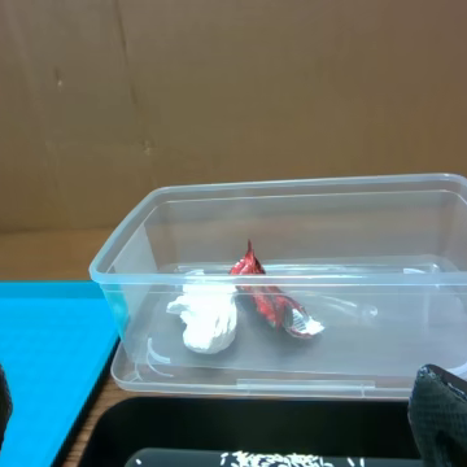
(1) In this image, is the black tray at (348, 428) less than 4.6 in from the tips of the fingers? Reply YES or NO.
Solution: NO
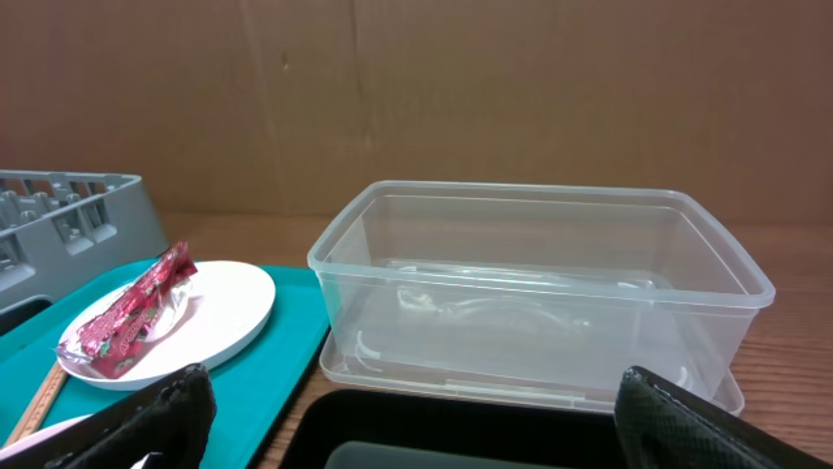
(2) In this image, is the red-and-white snack wrapper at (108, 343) less than 10 in from the tips of the fingers? Reply YES or NO.
Solution: NO
